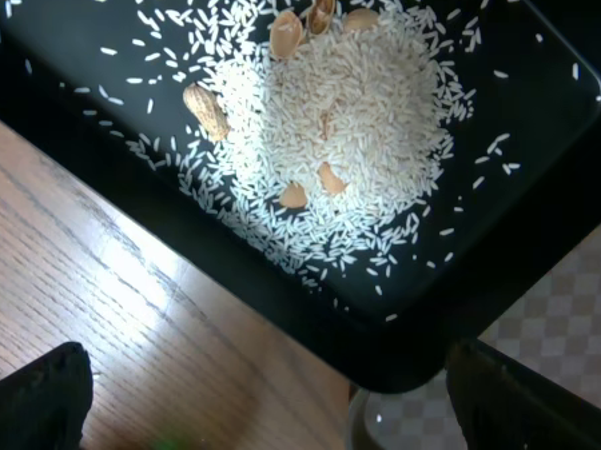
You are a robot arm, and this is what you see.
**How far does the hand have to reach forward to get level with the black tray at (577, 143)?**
About 12.7 cm along the axis.

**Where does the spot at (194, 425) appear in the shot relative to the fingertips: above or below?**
The spot at (194, 425) appears below the fingertips in the shot.

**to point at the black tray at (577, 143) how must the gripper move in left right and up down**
Slide 14.8 cm to the right and 1.1 cm up.

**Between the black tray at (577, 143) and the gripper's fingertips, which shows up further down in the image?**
In the image, the gripper's fingertips appear further down.

